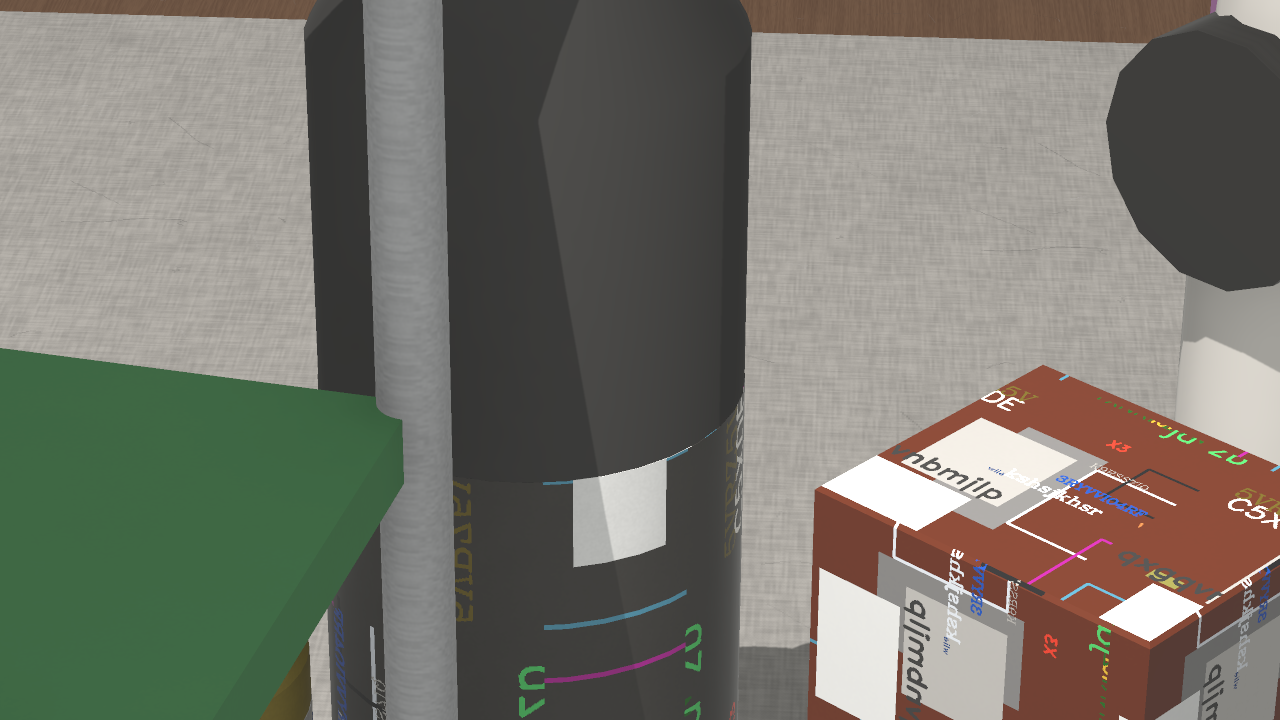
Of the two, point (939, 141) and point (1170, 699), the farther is point (939, 141).
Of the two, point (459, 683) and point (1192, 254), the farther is point (1192, 254).
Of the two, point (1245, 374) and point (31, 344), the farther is point (31, 344).
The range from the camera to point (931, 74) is 1.28 meters.
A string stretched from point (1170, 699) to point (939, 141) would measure 0.64 meters.
